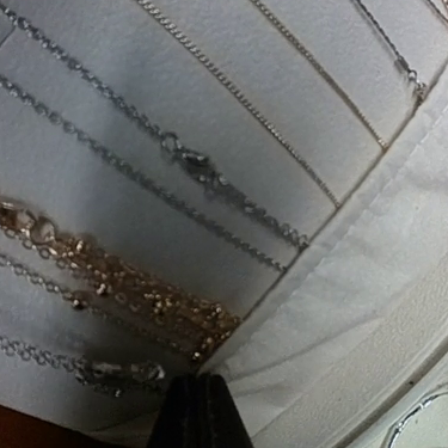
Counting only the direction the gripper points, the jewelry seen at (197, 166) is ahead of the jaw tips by 0.010m.
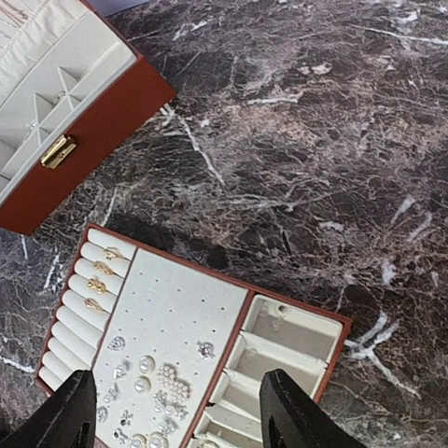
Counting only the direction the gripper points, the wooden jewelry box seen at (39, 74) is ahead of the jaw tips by 0.346m.
